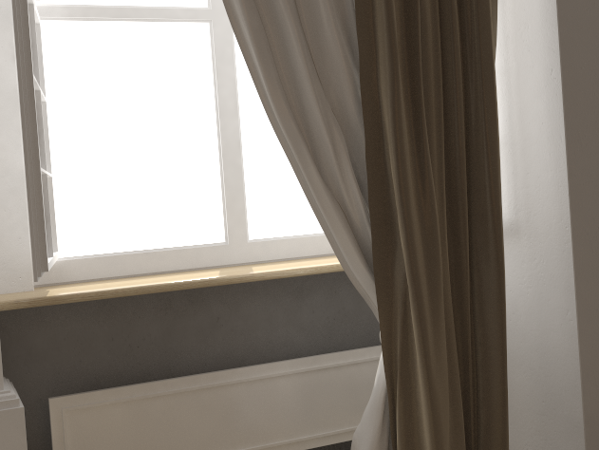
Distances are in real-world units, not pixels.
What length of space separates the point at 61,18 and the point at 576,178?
6.29 ft

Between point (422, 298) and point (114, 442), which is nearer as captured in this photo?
point (422, 298)

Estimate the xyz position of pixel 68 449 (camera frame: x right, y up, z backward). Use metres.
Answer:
(-0.79, -0.77, -2.89)

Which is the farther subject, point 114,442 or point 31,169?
point 114,442

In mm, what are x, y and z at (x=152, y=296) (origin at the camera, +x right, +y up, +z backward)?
(-543, -264, -3112)

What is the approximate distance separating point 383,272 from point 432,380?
35 centimetres

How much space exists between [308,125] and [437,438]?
1.02m

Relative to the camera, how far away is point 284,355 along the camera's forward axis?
3.32 meters

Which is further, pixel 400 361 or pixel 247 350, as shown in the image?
pixel 247 350

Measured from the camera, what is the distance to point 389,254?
2.61m

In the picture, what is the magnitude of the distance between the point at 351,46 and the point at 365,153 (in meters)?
0.34

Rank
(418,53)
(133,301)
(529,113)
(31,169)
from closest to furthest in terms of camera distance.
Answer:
(31,169) → (418,53) → (529,113) → (133,301)

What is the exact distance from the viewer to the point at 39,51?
9.85ft

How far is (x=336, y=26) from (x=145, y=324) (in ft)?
4.27

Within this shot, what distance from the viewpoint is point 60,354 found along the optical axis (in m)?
2.98

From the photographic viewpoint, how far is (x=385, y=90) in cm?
254

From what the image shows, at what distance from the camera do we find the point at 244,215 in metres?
3.37

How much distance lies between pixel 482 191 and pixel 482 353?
0.53 m

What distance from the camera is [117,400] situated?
295 centimetres

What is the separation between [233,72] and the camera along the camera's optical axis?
3343 mm

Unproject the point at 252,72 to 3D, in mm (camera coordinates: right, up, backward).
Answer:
(-139, 457, -2517)

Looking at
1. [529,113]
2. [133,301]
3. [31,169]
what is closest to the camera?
[31,169]

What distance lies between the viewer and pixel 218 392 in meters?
3.10
